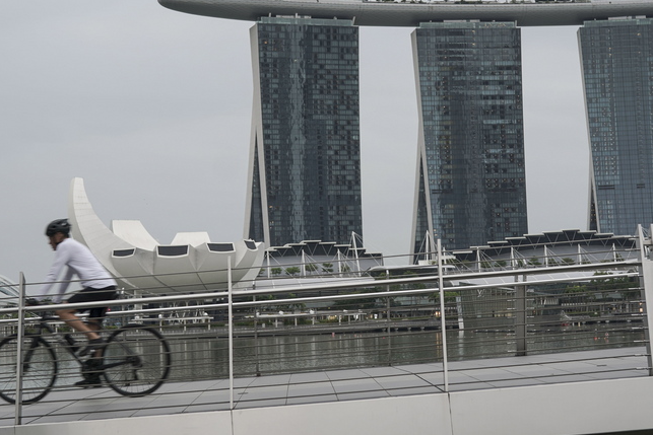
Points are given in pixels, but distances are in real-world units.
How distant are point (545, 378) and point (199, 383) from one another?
3.69m

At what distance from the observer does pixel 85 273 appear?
7.41 meters

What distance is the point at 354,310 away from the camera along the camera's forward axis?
353 inches

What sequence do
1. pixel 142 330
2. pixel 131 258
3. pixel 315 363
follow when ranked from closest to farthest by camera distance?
pixel 142 330 → pixel 315 363 → pixel 131 258

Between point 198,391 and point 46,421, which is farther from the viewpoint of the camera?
point 198,391

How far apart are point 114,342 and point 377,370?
313 cm

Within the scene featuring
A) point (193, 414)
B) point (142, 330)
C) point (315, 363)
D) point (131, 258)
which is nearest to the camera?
point (193, 414)

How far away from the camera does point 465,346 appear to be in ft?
72.8

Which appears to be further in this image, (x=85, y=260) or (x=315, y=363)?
(x=315, y=363)

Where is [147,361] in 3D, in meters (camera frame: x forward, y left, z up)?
(7.64, 1.65, -1.33)

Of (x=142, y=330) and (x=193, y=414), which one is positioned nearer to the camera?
(x=193, y=414)

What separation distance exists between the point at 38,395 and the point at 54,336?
1.75 feet

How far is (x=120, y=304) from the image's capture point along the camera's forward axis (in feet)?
22.4

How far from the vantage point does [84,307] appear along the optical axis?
691cm

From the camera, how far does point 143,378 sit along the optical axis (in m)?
7.64

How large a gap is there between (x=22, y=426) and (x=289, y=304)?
231cm

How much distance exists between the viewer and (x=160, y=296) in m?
6.41

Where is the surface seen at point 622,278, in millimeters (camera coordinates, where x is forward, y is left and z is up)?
(8187, -2883, -594)

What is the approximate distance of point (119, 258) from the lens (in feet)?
260

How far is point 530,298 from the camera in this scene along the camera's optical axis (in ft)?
29.8

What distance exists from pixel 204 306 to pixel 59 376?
152 cm

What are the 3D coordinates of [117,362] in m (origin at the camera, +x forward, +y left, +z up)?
(7.31, 1.85, -1.29)

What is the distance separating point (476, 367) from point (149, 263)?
71.0 m
